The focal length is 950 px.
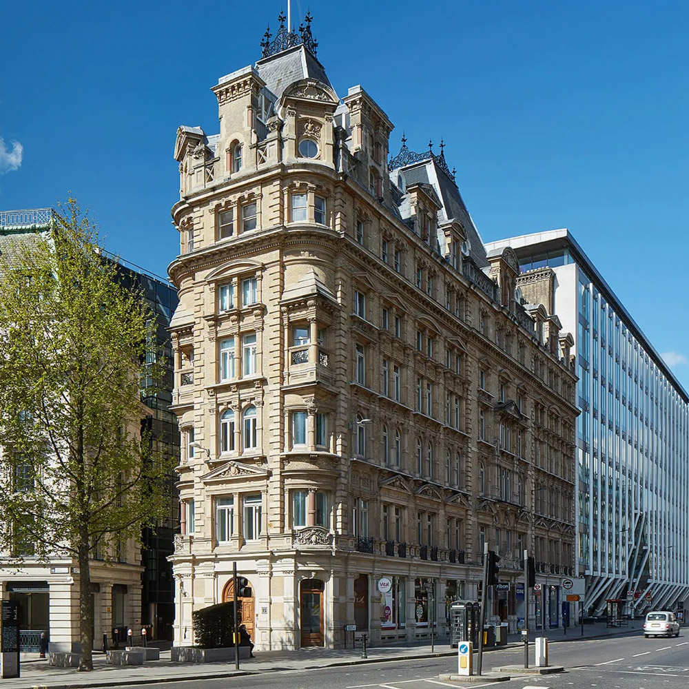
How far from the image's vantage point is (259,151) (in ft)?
154

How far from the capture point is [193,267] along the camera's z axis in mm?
49031

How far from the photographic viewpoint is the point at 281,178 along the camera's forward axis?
150 ft

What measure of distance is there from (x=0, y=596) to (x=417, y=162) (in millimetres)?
39869

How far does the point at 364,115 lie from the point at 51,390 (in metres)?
24.7

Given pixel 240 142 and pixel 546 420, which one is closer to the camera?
pixel 240 142

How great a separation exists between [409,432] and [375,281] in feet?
28.8

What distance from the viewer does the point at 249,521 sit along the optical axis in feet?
146

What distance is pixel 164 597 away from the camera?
63844mm

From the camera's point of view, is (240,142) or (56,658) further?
(240,142)

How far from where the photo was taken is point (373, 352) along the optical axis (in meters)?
48.8

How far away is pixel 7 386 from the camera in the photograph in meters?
34.4

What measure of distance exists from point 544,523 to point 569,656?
3677cm

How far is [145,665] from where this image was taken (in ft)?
114

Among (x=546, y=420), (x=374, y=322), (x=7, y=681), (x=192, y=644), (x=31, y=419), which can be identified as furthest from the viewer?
(x=546, y=420)

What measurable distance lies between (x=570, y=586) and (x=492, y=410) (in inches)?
502

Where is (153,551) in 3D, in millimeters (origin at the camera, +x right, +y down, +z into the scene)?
(-12748, 13855, 63625)

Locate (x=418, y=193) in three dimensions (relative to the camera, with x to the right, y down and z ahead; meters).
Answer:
(4.35, -8.83, 55.78)

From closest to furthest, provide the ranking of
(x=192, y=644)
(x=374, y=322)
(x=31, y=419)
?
(x=31, y=419) → (x=192, y=644) → (x=374, y=322)

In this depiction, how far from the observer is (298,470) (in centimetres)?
4288

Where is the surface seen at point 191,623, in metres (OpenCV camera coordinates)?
(-7.14, 13.07, 44.47)

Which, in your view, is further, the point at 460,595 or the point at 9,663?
the point at 460,595

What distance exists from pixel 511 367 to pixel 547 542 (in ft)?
55.1
